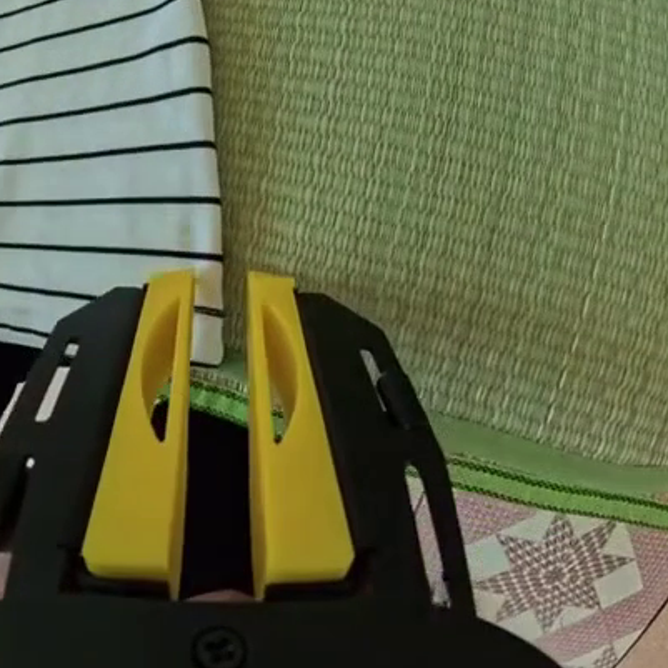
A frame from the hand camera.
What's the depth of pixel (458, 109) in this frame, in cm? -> roughly 17.6 centimeters
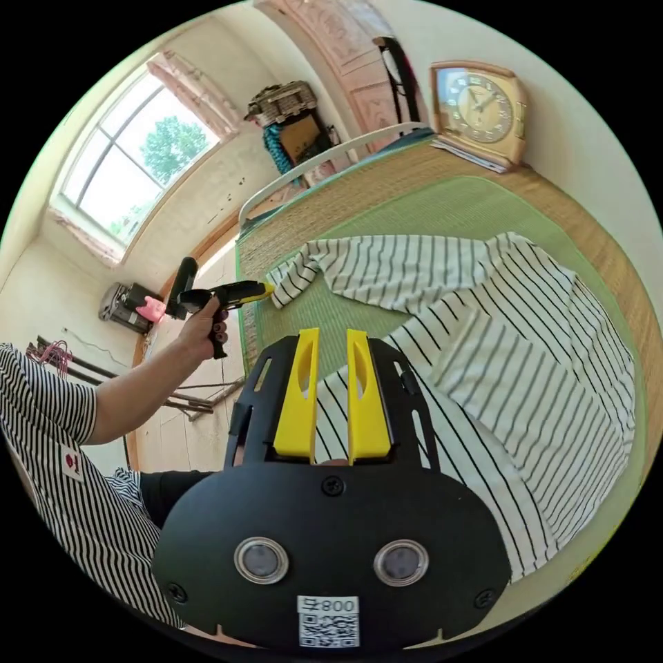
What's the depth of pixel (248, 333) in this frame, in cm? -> roughly 35.5 centimeters
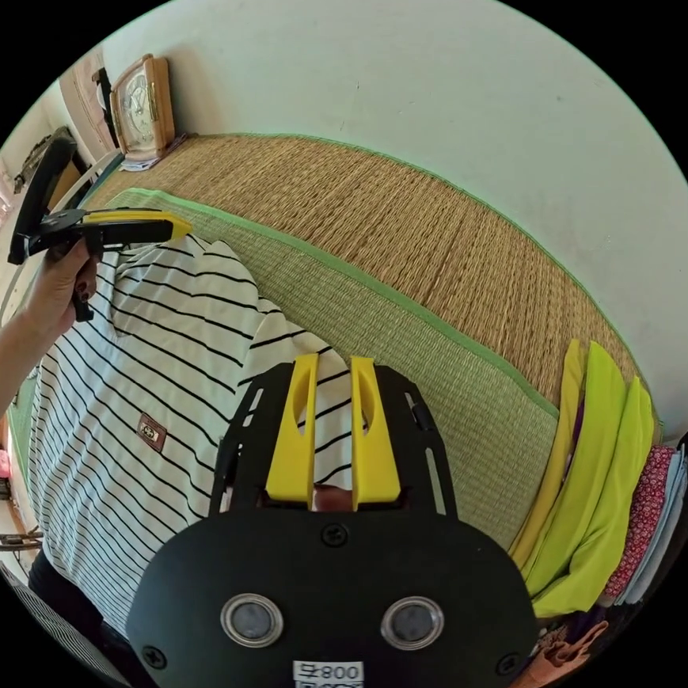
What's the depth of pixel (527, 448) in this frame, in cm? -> roughly 18.6 centimeters
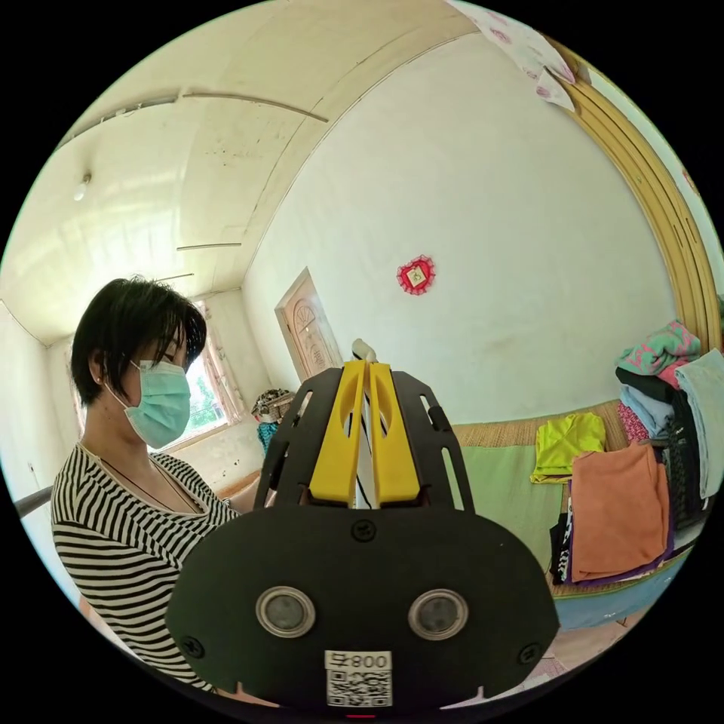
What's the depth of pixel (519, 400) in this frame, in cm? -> roughly 110.8 centimeters
